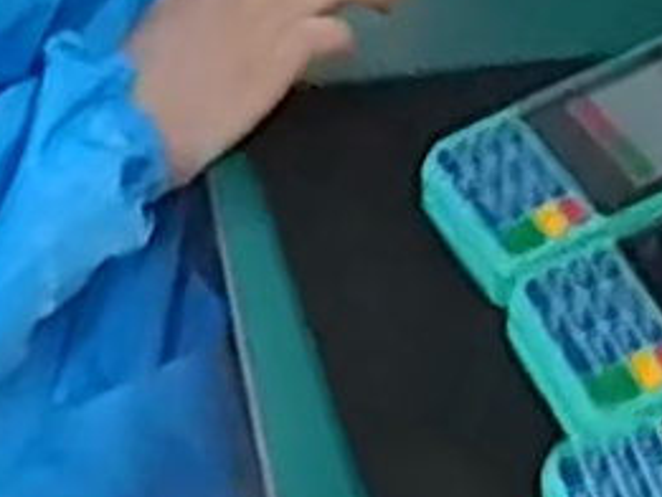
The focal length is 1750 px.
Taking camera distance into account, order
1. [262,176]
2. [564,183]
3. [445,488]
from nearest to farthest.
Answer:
[445,488]
[564,183]
[262,176]

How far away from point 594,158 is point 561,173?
1.4 cm

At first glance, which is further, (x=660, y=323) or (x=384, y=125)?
(x=384, y=125)

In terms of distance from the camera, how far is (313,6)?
2.228 ft

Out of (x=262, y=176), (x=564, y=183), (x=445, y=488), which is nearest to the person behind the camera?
(x=445, y=488)

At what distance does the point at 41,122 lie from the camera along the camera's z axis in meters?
0.639

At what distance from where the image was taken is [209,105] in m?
0.685

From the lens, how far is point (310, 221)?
2.170 ft

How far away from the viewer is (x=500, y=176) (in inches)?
24.29

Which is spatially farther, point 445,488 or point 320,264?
point 320,264

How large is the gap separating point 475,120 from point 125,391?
183 mm

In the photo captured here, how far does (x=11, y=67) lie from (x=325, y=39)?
118mm

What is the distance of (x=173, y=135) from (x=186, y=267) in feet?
0.193

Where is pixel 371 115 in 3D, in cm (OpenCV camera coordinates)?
(1.5, -5.0, 66.4)

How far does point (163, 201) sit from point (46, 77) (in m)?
0.076

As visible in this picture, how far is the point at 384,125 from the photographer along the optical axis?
66.0cm

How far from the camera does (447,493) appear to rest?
0.541 metres

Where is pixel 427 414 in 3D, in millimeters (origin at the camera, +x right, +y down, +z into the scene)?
(31, 54, 568)

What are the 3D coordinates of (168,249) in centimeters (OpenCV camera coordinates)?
(-6.6, 0.1, 71.8)

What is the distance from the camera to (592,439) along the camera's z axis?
53.1cm

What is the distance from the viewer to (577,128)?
0.625 meters

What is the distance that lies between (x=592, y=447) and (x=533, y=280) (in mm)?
73

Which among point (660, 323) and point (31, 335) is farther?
point (31, 335)
